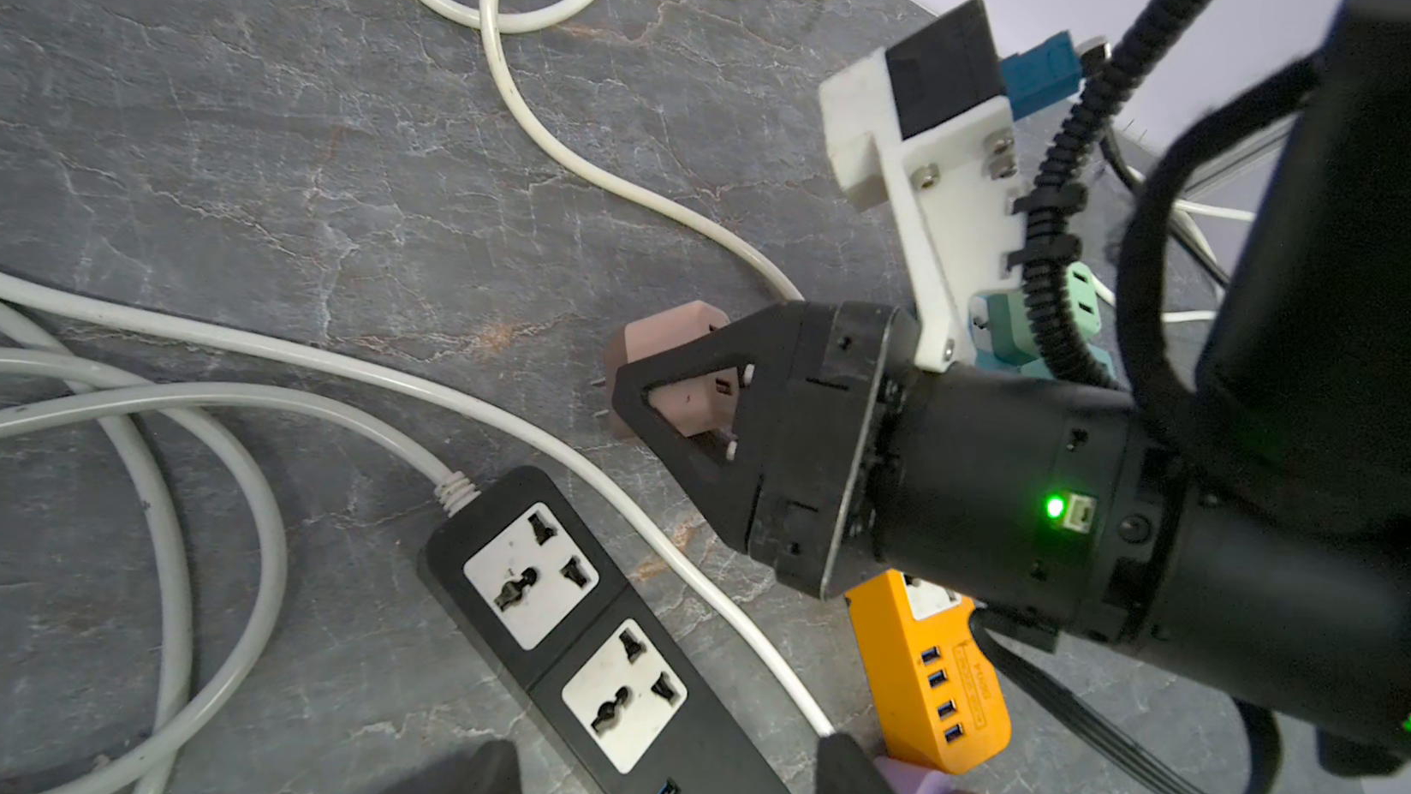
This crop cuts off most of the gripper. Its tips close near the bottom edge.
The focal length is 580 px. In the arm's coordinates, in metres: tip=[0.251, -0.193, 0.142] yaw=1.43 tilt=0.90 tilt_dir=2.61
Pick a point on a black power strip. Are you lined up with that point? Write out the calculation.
Black power strip: pixel (606, 677)
Going straight down, the gripper lands at: (490, 719)
Gap right in the picture ≈ 0.031 m
Gap up in the picture ≈ 0.012 m
Picture right, in the arm's axes = (cos(yaw), sin(yaw)) = (cos(1.43), sin(1.43)) = (0.140, 0.990)
Picture up, in the arm's axes = (-sin(yaw), cos(yaw)) = (-0.990, 0.140)
Move = gap right × picture right + gap up × picture up = 0.031 × (0.140, 0.990) + 0.012 × (-0.990, 0.140) = (-0.008, 0.032) m
New position = tip + move = (0.251, -0.193) + (-0.008, 0.032) = (0.243, -0.161) m
Distance to move = √((-0.008)² + 0.032²) = 0.033 m
Lined up (within 0.02 m)? 0.033 ≥ 0.02, so no
